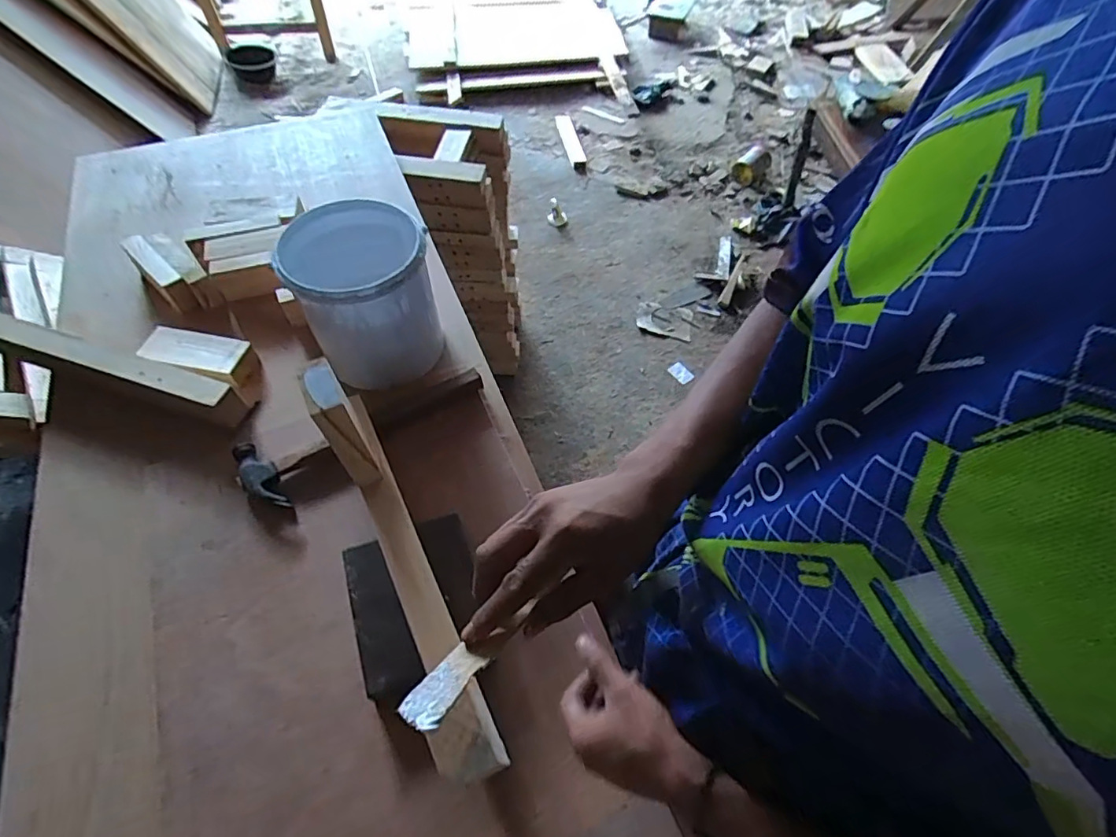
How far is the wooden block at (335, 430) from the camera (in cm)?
53.2
